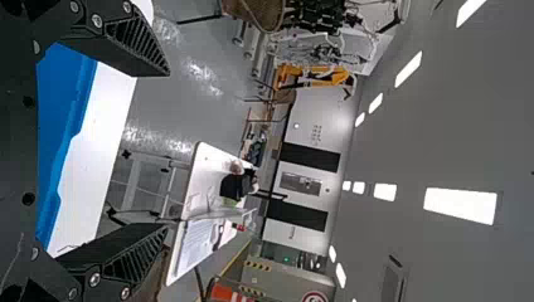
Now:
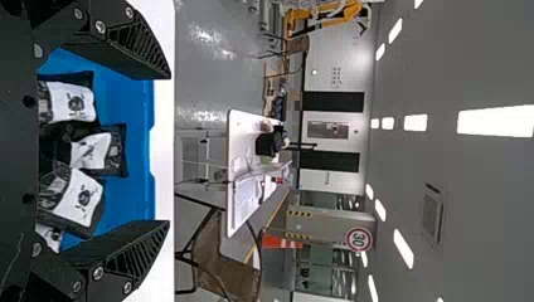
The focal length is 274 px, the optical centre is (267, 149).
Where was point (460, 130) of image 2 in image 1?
[426, 206]
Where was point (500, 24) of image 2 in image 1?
[467, 115]
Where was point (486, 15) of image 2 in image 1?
[456, 105]
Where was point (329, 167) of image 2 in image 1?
[296, 222]
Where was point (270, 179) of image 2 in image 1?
[230, 224]
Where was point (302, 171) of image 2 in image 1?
[268, 221]
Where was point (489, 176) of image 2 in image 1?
[450, 258]
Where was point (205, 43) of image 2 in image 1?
[194, 74]
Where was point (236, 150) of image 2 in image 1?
[197, 186]
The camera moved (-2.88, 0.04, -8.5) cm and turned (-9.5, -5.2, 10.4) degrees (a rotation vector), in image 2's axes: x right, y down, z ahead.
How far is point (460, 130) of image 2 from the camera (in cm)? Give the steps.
Same point in image 1: (426, 206)
Lens distortion: small
Corrected for the turn = (426, 206) rotated by (9.5, 5.2, -10.4) degrees = (463, 129)
Parallax in x = 463 - 460 = 3 px, too small to triangulate
Depth by eye ≈ 326.5 cm
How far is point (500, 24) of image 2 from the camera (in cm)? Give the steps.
Same point in image 1: (467, 115)
Lens distortion: small
Corrected for the turn = (467, 115) rotated by (9.5, 5.2, -10.4) degrees = (504, 20)
Parallax in x = 504 - 500 = 4 px, too small to triangulate
Depth by eye ≈ 264.4 cm
